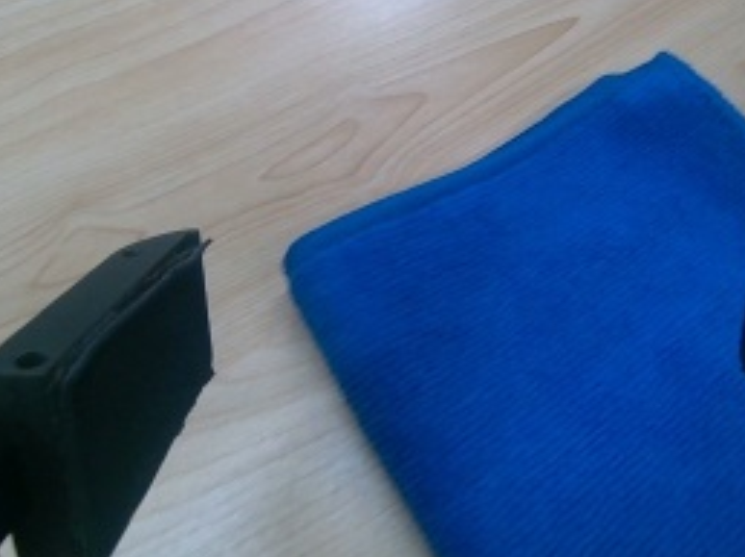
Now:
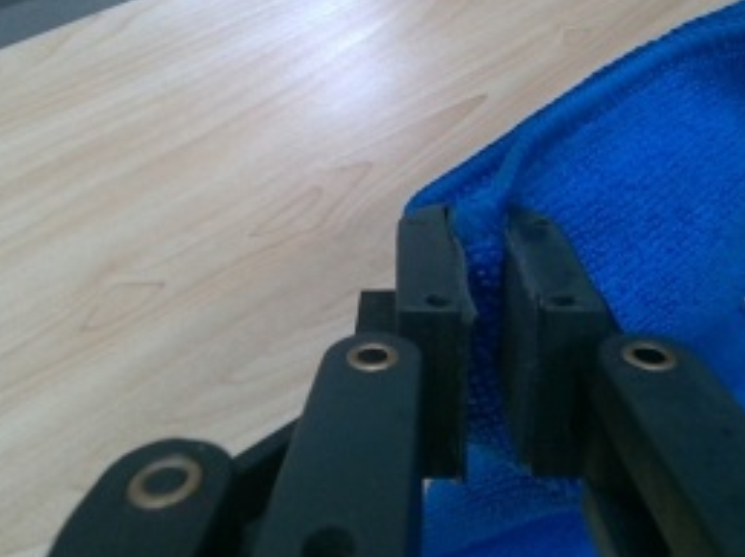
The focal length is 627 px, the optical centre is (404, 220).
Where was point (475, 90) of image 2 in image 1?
[563, 11]
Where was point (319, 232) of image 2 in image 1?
[350, 182]
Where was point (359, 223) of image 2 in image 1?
[404, 175]
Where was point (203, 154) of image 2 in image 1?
[209, 61]
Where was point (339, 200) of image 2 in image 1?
[379, 141]
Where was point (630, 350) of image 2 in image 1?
on the gripper
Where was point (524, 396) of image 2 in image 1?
on the gripper
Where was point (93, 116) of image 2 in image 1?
out of view
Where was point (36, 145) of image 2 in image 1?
out of view
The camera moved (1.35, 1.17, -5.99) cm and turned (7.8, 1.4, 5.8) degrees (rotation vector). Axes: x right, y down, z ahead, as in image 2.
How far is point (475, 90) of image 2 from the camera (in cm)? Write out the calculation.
Same point in image 1: (563, 11)
Lens distortion: small
Without the rotation = (563, 11) rotated by (-7.8, -1.4, -5.8) degrees = (525, 90)
Disparity in x = 525 - 475 = 50 px
Pixels from centre = 525 - 404 = 121 px
Depth = (focal length * move right - pixels from centre * move ahead) / disparity = (627 * 1.35 - 121 * (-5.99)) / 50 = (846.45 - (-724.79)) / 50 = 1571.24 / 50 = 31.4 cm
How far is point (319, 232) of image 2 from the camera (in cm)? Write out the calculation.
Same point in image 1: (350, 182)
Lens distortion: small
Without the rotation = (350, 182) rotated by (-7.8, -1.4, -5.8) degrees = (335, 274)
Disparity in y = 274 - 232 = 42 px
Pixels from centre = 274 - 220 = 54 px
Depth = (focal length * move down - pixels from centre * move ahead) / disparity = (627 * 1.17 - 54 * (-5.99)) / 42 = (733.59 - (-323.46)) / 42 = 1057.05 / 42 = 25.2 cm
